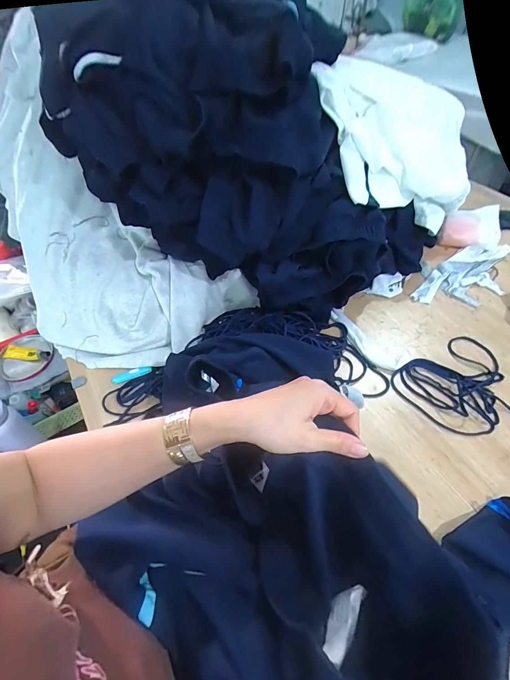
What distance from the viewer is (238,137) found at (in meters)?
0.479

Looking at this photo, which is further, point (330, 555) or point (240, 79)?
point (240, 79)

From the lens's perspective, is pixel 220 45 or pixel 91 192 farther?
pixel 91 192

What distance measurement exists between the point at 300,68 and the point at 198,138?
7.60 inches

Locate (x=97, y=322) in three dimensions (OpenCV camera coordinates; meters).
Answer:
(-0.289, -0.032, 0.611)

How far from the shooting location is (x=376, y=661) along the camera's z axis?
0.313m

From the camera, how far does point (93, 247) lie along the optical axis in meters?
0.650

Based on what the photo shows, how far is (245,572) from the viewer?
35.8 centimetres

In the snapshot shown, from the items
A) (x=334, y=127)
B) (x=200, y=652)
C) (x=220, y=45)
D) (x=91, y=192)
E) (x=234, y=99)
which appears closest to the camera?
(x=200, y=652)

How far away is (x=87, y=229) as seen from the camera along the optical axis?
0.643 meters

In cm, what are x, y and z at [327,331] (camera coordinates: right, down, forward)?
(14.1, -1.6, 64.5)

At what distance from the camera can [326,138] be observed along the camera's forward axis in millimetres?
545

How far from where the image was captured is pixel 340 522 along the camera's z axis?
36.3 centimetres

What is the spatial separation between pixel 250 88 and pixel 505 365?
24.02 inches

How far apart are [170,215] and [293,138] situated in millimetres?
223

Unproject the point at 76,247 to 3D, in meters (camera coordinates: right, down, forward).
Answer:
(-0.347, -0.180, 0.649)

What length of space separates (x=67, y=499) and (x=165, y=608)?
0.161m

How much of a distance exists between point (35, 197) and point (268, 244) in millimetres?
505

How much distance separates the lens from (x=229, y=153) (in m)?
0.492

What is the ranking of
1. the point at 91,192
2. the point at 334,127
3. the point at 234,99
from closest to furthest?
the point at 234,99 < the point at 334,127 < the point at 91,192

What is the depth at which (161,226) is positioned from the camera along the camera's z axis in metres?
0.579

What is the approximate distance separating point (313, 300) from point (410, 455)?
0.952 feet

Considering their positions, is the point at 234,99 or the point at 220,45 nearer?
the point at 220,45
